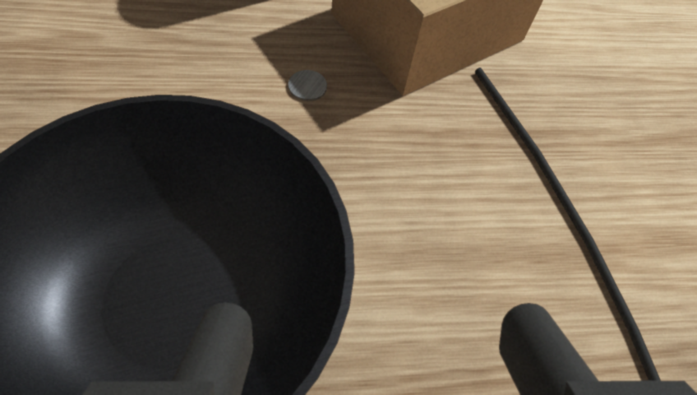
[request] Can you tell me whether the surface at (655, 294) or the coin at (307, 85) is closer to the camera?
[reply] the surface at (655, 294)
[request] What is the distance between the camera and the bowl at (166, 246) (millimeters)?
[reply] 215 mm
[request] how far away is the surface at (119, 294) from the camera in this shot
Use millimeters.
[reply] 203 mm
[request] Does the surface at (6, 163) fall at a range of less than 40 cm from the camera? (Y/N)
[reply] Y
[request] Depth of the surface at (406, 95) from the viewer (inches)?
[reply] 10.8 in
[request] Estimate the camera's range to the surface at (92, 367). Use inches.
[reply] 7.4 in
